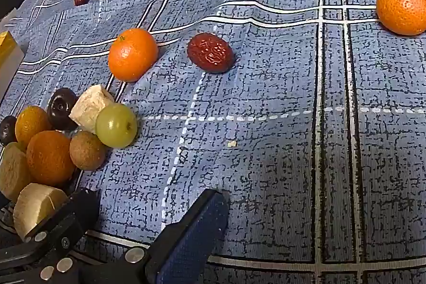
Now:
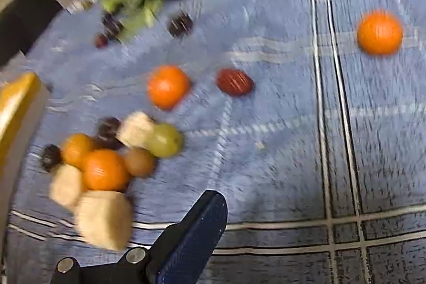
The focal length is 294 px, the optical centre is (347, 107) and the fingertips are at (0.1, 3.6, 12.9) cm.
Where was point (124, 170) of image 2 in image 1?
[68, 159]
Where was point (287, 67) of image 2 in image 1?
[281, 40]
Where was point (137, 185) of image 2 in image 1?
[83, 180]
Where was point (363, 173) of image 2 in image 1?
[371, 201]
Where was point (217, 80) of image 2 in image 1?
[189, 49]
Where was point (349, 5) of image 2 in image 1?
out of view
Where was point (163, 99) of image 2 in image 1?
[122, 69]
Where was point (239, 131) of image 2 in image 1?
[208, 120]
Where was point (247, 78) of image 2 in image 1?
[226, 49]
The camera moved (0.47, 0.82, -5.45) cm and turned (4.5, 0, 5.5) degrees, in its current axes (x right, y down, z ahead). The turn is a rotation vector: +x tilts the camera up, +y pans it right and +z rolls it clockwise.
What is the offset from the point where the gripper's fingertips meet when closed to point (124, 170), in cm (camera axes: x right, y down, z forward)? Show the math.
Same point in image 1: (68, 159)
Lens distortion: too large to triangulate
Depth ≈ 15.4 cm
Right of the camera ≈ -15.2 cm
Down from the camera ≈ 4.3 cm
From the fingertips = (right, down, depth) - fingertips = (-15.2, 4.3, 15.4) - (0.1, 3.6, 12.9) = (-15.3, 0.7, 2.5) cm
Is that point where the fingertips would close? no
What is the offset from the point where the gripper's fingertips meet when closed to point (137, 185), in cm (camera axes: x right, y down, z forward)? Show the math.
Same point in image 1: (83, 180)
Lens distortion: too large to triangulate
Depth ≈ 16.2 cm
Right of the camera ≈ -14.8 cm
Down from the camera ≈ 5.5 cm
From the fingertips = (right, down, depth) - fingertips = (-14.8, 5.5, 16.2) - (0.1, 3.6, 12.9) = (-14.9, 1.9, 3.3) cm
Is that point where the fingertips would close? no
